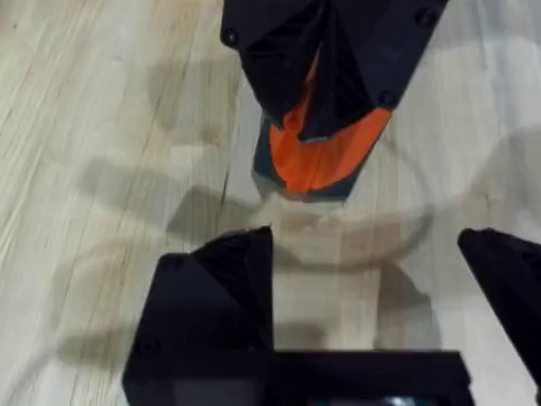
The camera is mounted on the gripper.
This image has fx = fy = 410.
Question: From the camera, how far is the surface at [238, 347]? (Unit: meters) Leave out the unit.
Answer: 0.124

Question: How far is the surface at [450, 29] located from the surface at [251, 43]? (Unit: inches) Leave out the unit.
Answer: 11.8

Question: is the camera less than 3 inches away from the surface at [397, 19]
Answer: No.

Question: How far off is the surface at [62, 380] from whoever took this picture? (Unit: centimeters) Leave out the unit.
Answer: 24.9

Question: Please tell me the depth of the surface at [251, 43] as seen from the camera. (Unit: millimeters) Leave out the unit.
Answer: 185

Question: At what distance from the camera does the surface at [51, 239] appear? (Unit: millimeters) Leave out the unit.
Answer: 282

